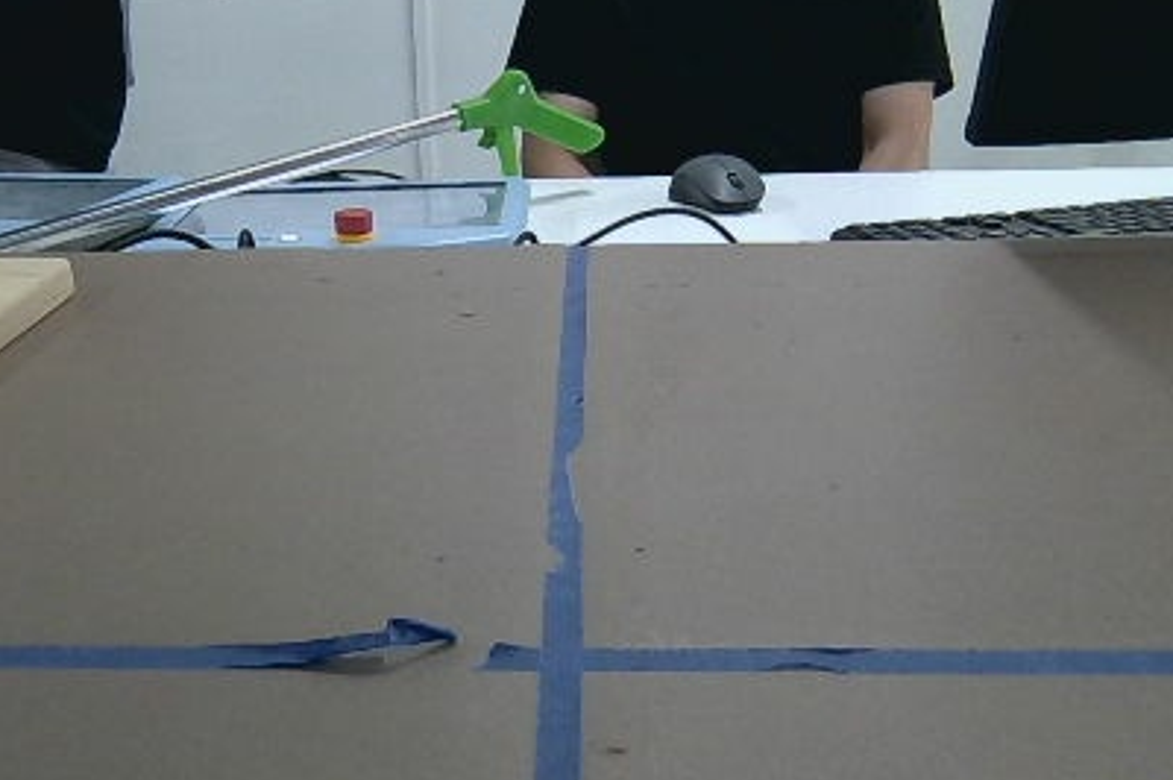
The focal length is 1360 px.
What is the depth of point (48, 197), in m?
1.175
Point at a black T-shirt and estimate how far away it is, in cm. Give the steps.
Pixel: (734, 30)
Edges: (519, 23), (935, 11)
Apparent size = sqrt((935 - 519)^2 + (23 - 11)^2) = 416 px
True size: about 48.2 cm
Depth = focal length * true size / apparent size = 1360 * 48.2 / 416 = 157.6 cm
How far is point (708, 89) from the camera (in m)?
1.575
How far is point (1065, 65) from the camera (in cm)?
70.2
